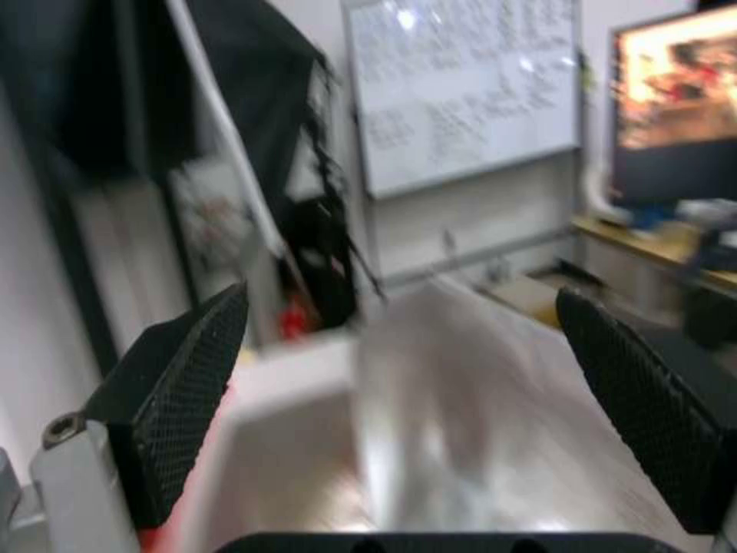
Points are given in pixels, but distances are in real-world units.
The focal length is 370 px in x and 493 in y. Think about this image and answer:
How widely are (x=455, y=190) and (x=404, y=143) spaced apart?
0.55 meters

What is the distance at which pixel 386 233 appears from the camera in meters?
2.67

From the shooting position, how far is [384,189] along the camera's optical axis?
2.38 meters

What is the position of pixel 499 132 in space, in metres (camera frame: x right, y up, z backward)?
(0.859, 0.717, -2.448)

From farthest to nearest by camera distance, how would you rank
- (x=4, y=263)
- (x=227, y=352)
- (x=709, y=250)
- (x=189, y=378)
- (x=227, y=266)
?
(x=227, y=266) > (x=709, y=250) > (x=4, y=263) > (x=227, y=352) > (x=189, y=378)

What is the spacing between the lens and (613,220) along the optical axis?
128.4 centimetres

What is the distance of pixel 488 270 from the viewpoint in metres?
2.87

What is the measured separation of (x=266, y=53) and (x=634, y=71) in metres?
1.05

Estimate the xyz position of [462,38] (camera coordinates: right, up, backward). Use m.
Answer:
(0.572, 1.099, -2.271)

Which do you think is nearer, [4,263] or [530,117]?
[4,263]

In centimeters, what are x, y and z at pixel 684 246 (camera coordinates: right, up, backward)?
(90.0, 6.4, -104.9)

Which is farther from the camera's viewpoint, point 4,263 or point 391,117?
point 391,117

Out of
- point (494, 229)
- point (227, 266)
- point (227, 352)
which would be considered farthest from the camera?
point (494, 229)

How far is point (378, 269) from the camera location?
270.4cm

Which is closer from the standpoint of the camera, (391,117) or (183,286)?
(183,286)

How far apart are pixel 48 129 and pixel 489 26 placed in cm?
230.7

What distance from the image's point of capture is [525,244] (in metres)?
2.89

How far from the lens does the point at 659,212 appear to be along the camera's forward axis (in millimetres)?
1131

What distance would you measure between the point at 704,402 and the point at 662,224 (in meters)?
1.40

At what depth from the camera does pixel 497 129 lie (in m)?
2.44

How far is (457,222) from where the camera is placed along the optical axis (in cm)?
275.6

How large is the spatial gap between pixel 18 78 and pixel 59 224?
0.19m

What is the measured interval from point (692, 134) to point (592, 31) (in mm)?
1839
